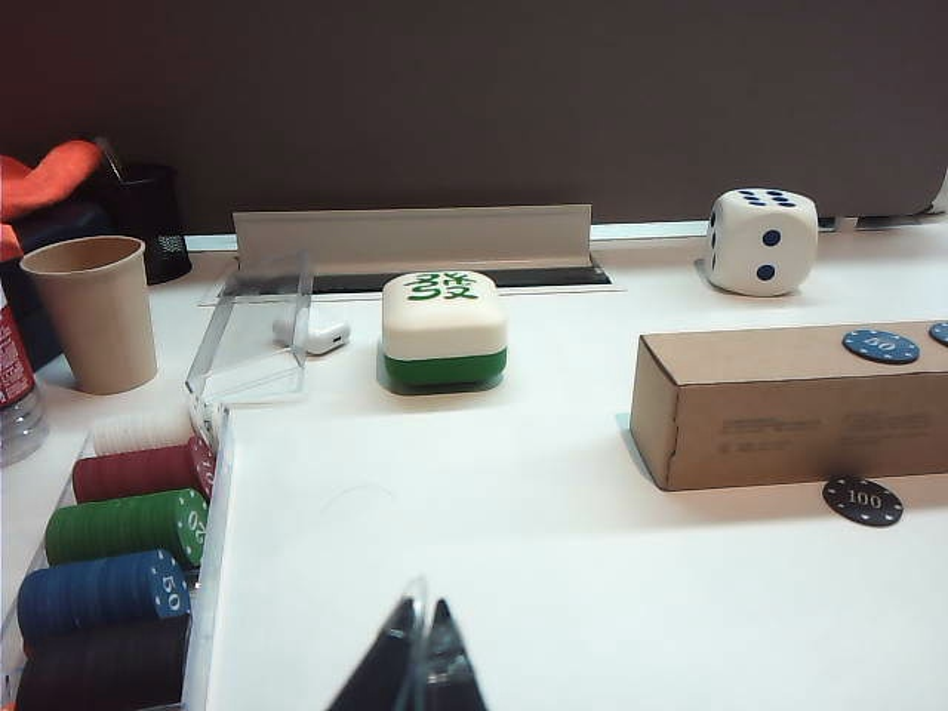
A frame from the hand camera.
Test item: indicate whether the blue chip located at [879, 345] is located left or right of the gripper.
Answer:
right
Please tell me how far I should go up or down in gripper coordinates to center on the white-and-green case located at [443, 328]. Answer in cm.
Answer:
down: 12.2 centimetres
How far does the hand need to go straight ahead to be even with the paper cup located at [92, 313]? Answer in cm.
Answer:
about 33.9 centimetres
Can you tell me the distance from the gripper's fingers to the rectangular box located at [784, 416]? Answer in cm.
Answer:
about 31.5 centimetres
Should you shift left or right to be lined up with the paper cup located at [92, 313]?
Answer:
left
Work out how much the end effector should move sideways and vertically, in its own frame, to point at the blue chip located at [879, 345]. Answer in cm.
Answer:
right: 22.6 centimetres; down: 9.8 centimetres
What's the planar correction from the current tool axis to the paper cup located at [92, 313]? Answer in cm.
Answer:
left: 25.5 centimetres; down: 11.2 centimetres
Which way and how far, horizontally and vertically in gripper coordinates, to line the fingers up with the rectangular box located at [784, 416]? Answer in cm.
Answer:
right: 16.6 centimetres; down: 12.4 centimetres
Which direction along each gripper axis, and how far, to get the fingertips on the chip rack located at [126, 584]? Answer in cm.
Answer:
left: 13.2 centimetres; down: 12.6 centimetres; forward: 12.2 centimetres
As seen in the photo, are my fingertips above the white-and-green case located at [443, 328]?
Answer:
no
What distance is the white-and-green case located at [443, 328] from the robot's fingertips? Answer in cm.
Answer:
about 36.0 centimetres
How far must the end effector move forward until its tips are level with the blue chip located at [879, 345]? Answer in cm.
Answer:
about 27.2 centimetres
